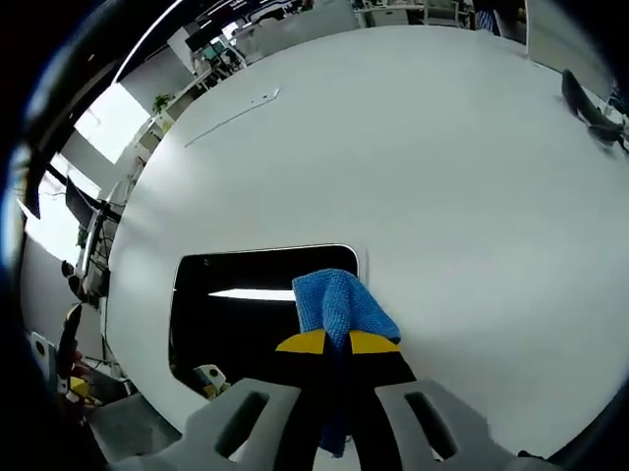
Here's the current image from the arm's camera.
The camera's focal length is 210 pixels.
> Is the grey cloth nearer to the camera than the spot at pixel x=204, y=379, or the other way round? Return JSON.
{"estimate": null}
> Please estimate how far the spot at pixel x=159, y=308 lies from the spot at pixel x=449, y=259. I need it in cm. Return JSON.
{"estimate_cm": 32.5}
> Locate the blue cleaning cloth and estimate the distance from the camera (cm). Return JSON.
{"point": [339, 306], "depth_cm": 10.2}
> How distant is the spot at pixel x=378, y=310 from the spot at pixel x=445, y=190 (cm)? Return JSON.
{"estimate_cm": 11.3}
